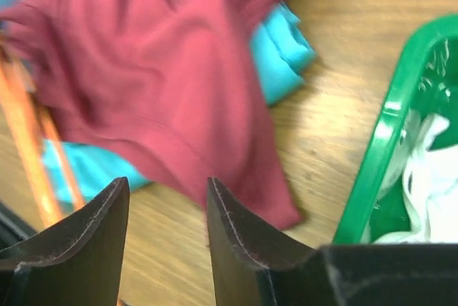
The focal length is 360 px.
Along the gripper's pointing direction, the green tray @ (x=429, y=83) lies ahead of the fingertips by 5.3 centimeters.
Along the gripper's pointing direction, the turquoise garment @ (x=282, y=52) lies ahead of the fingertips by 11.0 centimeters.
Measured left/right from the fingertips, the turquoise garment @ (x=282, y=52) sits 7.3 centimeters right.
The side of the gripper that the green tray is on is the right.
